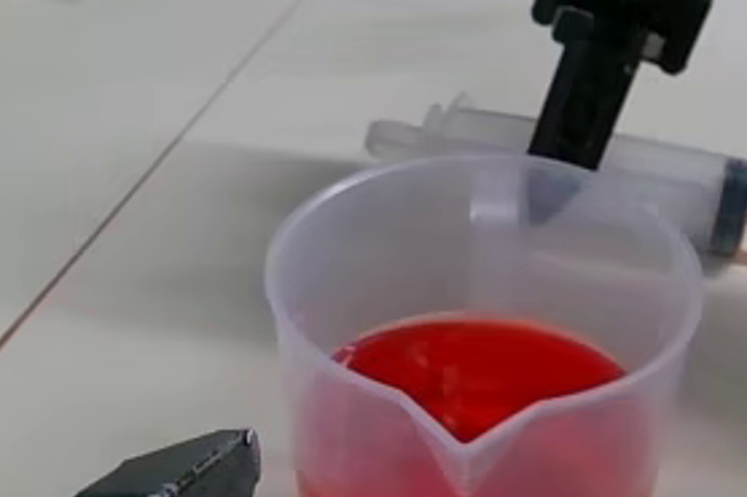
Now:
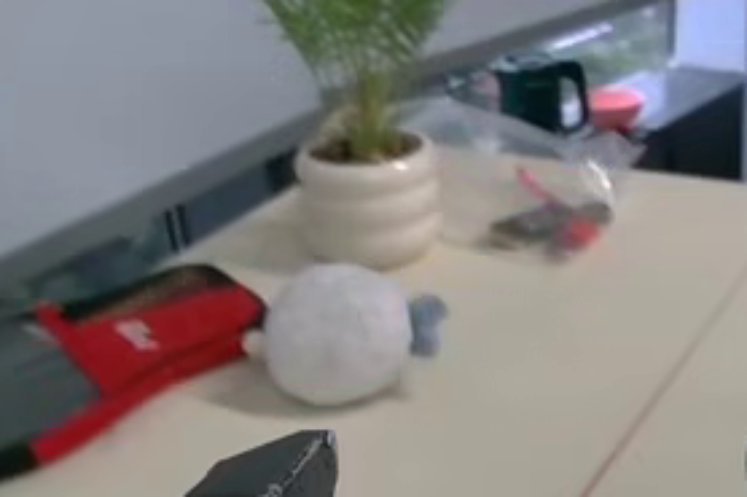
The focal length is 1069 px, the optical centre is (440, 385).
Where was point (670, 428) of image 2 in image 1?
[189, 170]
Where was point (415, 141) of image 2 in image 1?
out of view
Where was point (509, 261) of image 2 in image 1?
out of view
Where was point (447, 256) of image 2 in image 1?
out of view
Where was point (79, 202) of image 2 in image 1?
out of view
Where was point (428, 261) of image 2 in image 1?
out of view
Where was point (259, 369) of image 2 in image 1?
out of view
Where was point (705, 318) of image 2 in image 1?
[249, 46]
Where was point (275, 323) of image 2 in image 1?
out of view
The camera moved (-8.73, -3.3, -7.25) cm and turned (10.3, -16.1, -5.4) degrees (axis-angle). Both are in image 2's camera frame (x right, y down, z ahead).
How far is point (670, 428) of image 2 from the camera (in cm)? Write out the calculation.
In image 1: (189, 170)
Lens distortion: small
With the camera's turn undone = (189, 170) rotated by (-10.3, 16.1, 5.4) degrees = (508, 361)
Disparity in x = 508 - 670 = -162 px
Pixels from centre = 508 - 440 = 68 px
Depth = (focal length * move right - pixels from centre * move ahead) / disparity = (1069 * (-8.73) - 68 * (-7.25)) / (-162) = (-9332.37 - (-493)) / (-162) = -8839.37 / (-162) = 54.6 cm
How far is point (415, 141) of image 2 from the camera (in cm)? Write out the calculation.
In image 1: out of view, so can't triangulate
Depth by eye: about 72.8 cm
